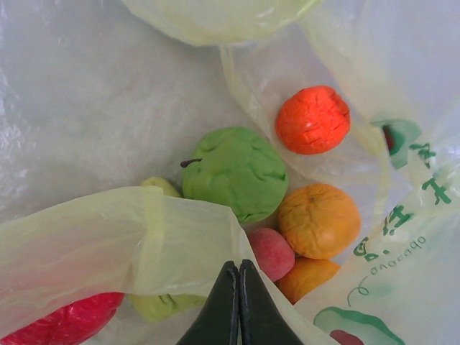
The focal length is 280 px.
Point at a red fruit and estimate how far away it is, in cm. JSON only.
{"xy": [65, 324], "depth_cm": 15.4}
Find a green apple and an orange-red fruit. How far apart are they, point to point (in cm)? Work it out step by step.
Green apple: at (236, 172), depth ≈ 17.4 cm
Orange-red fruit: at (313, 119), depth ≈ 23.6 cm
Offset across the image ≈ 7.8 cm
Depth offset = 23.6 − 17.4 = 6.2 cm
Total distance = √(offset across the image² + depth offset²) = √(7.8² + 6.2²) = 10.0 cm
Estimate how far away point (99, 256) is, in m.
0.18
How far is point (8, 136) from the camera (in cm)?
16.9
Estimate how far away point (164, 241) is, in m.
0.17
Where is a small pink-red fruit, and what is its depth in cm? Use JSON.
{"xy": [271, 253], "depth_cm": 21.7}
